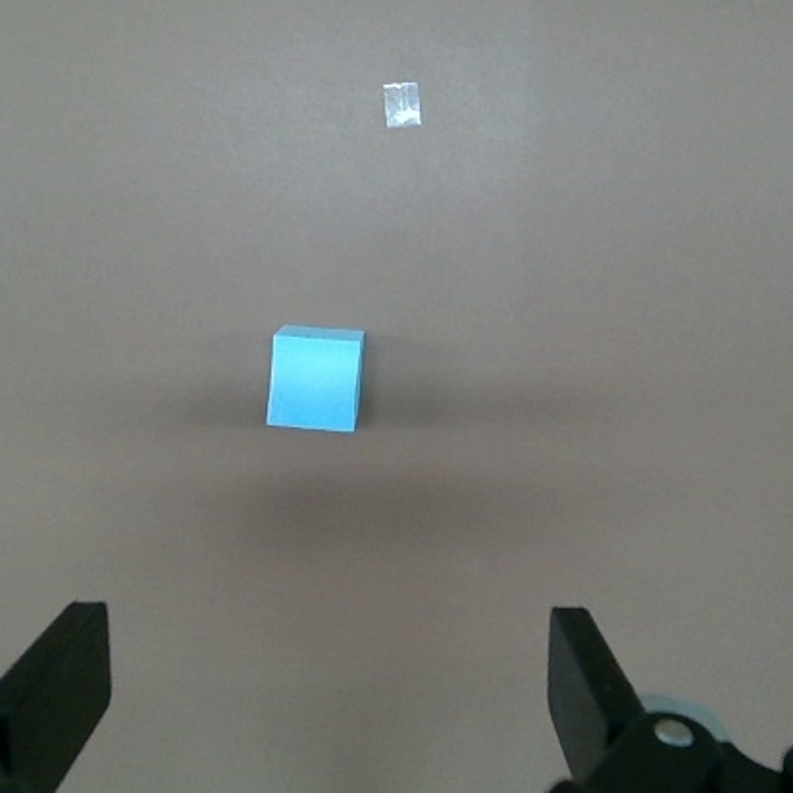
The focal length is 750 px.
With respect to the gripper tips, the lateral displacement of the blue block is 3.1 cm to the left.
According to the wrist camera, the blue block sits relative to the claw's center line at 2.0 cm up.
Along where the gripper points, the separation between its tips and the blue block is 32.7 cm.
